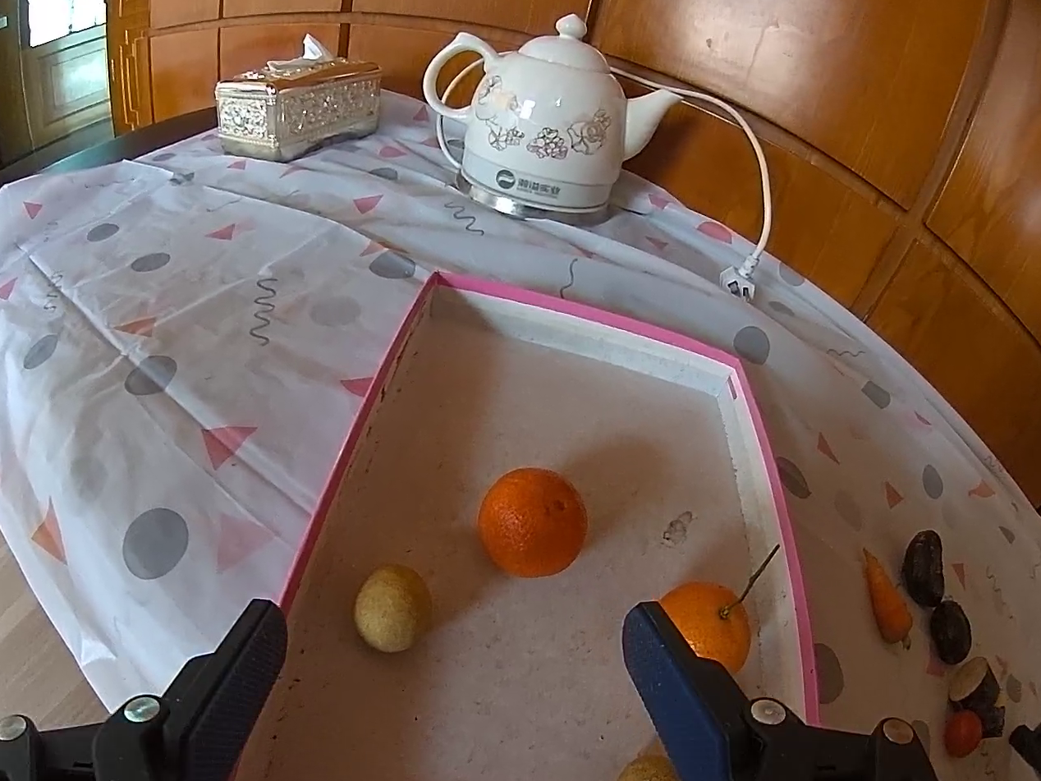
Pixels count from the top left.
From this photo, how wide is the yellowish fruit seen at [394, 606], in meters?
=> 0.025 m or so.
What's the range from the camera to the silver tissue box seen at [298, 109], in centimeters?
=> Around 41.5 cm.
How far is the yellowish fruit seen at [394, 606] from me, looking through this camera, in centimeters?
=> Its depth is about 14.9 cm.
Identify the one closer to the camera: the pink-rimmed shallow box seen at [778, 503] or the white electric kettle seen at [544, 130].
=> It's the pink-rimmed shallow box.
